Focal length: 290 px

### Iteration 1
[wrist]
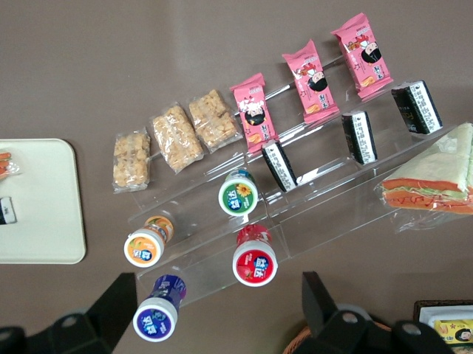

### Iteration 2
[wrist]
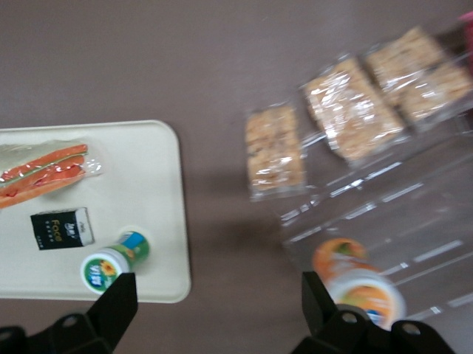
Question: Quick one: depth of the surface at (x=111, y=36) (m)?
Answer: 0.375 meters.

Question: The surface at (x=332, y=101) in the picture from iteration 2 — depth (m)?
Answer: 0.326 meters.

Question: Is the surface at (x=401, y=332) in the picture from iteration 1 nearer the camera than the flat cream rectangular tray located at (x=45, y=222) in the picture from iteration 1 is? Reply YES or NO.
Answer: YES.

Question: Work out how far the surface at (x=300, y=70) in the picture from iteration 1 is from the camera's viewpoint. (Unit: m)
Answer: 0.460 meters.

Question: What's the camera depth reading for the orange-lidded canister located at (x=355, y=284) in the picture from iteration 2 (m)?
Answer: 0.214 meters.

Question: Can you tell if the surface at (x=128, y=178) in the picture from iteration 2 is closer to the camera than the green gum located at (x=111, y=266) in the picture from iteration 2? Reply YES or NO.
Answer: NO.

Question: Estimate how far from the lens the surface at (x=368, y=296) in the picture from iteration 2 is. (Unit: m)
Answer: 0.214 meters.

